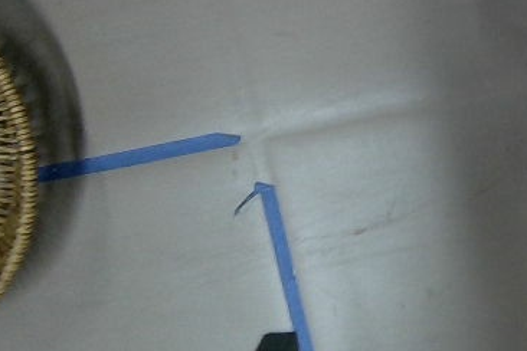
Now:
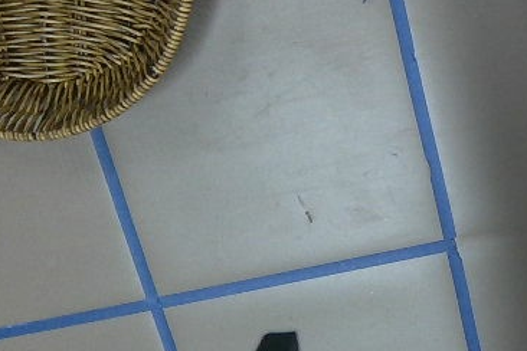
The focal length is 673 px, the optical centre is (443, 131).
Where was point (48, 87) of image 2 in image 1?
out of view
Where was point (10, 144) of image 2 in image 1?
out of view
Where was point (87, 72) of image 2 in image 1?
out of view
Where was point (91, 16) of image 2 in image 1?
out of view
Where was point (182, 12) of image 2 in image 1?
[20, 232]
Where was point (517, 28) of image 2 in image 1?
[408, 247]
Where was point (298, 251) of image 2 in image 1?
out of view
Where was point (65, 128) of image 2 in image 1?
out of view
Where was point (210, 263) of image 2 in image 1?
out of view
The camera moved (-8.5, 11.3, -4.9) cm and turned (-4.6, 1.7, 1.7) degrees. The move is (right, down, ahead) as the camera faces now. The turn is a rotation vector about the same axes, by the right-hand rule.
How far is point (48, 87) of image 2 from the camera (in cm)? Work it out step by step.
In image 1: out of view, so can't triangulate
Estimated depth ≈ 47.9 cm
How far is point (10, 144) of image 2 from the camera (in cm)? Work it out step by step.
In image 1: out of view, so can't triangulate
Estimated depth ≈ 49.8 cm
